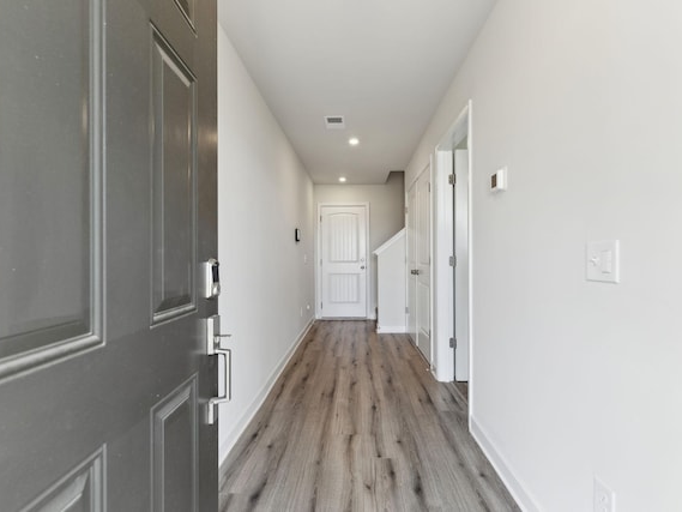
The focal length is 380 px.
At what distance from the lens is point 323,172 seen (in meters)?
5.63

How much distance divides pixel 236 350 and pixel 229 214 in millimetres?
800

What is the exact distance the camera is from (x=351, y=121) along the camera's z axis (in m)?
3.54

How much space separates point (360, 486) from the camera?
1.80m

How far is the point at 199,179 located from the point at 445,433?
213 centimetres

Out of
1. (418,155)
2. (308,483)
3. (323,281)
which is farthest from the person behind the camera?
(323,281)

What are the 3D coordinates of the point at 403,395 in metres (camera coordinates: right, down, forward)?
(0.49, 1.09, 2.96)

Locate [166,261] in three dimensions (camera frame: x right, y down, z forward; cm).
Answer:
(-34, 1, 76)

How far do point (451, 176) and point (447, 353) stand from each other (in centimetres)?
151

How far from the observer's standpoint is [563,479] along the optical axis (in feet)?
4.31

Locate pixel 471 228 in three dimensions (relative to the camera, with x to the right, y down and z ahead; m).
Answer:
(0.81, -0.17, 2.33)

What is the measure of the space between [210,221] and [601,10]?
1.29m

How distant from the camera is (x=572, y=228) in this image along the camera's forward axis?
4.20ft

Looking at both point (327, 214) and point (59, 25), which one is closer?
point (59, 25)

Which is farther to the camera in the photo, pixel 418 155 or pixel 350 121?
pixel 418 155

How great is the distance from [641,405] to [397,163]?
14.8ft

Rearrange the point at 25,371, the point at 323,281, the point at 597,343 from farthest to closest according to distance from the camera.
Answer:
1. the point at 323,281
2. the point at 597,343
3. the point at 25,371

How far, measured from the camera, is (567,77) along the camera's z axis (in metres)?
1.30

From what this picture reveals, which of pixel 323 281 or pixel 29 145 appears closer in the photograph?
pixel 29 145

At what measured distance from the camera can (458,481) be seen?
1.83 m

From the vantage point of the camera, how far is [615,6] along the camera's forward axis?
105cm

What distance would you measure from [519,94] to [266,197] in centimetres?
205

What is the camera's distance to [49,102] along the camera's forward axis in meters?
0.47
